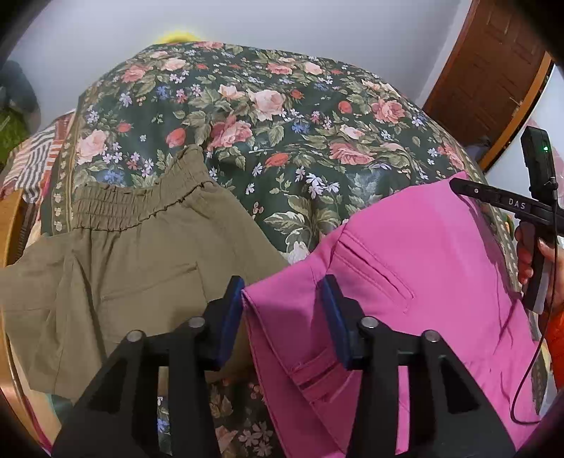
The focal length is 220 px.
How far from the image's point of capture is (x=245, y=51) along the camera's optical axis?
1.089 ft

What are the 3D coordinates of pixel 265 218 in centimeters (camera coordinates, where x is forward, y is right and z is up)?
(16.6, -1.4, 0.6)

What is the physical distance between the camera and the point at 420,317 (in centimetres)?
9.9

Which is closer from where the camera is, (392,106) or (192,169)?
(192,169)

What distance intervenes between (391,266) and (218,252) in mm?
115

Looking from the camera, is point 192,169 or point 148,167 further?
point 148,167

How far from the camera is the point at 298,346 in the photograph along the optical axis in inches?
3.51

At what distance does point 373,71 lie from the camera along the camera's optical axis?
122.8 centimetres

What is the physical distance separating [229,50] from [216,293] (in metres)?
0.434

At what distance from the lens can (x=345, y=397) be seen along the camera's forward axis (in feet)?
0.247

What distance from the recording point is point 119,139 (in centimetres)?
20.7

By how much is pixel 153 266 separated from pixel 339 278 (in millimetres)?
144

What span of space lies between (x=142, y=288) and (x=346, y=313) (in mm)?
156

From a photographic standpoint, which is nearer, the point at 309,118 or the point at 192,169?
the point at 192,169

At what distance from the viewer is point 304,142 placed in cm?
25.5

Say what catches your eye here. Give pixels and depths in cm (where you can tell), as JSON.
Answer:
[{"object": "dark floral cover", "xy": [282, 116], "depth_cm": 27.2}, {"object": "wooden door", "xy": [494, 70]}]

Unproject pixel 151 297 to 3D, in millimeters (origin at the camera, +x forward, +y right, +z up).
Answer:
(143, -105, -57)

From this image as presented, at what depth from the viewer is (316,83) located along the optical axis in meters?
0.319
